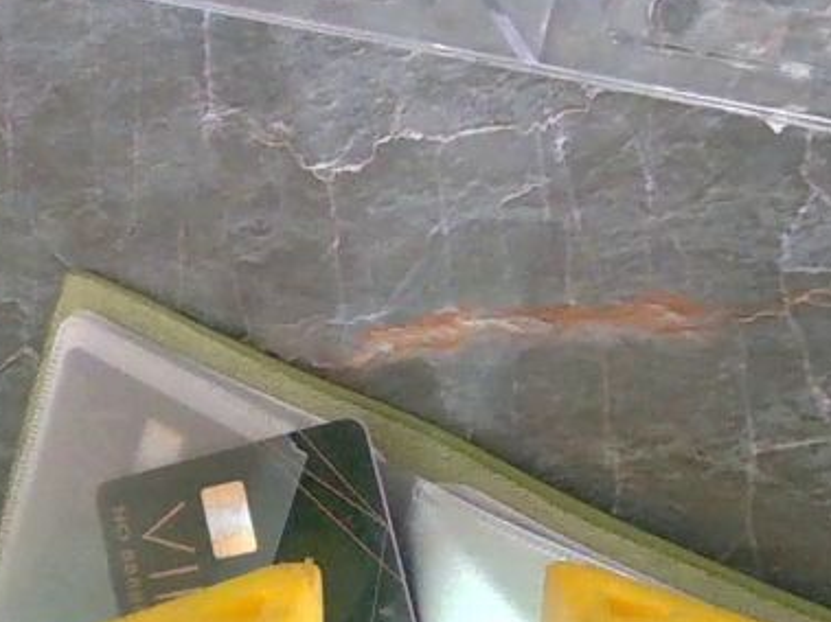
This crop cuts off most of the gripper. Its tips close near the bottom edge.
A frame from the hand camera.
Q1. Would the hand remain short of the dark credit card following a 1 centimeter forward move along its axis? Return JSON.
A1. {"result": true}

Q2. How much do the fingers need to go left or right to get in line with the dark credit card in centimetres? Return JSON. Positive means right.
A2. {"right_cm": -2}

